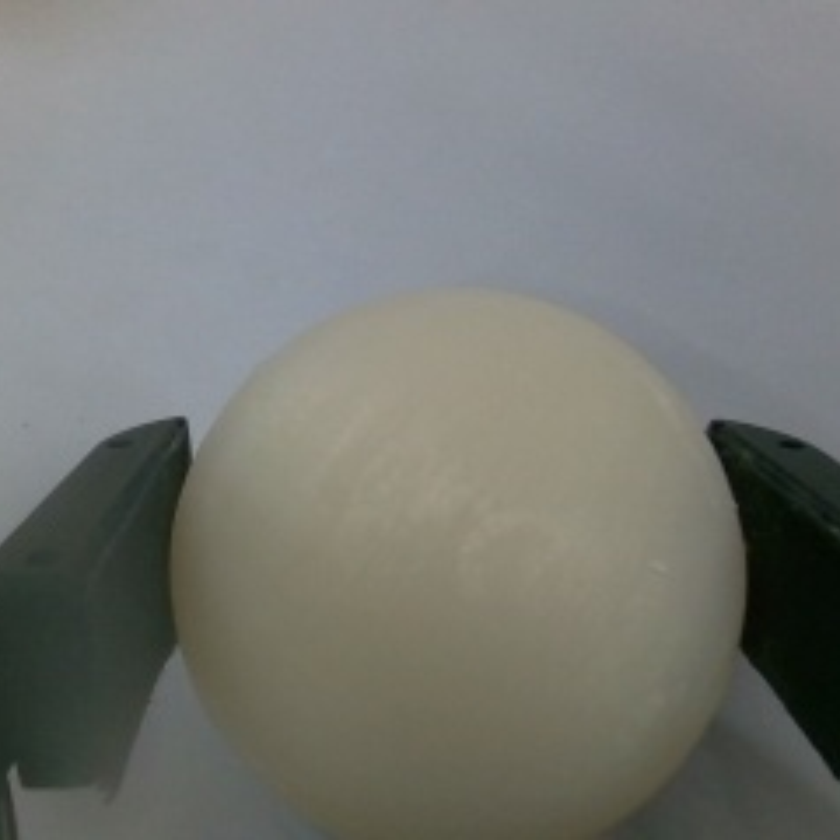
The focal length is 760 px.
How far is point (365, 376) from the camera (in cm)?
7.9
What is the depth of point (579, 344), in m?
0.083
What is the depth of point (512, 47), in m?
0.148
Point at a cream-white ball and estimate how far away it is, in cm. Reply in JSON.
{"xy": [456, 561], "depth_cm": 7.2}
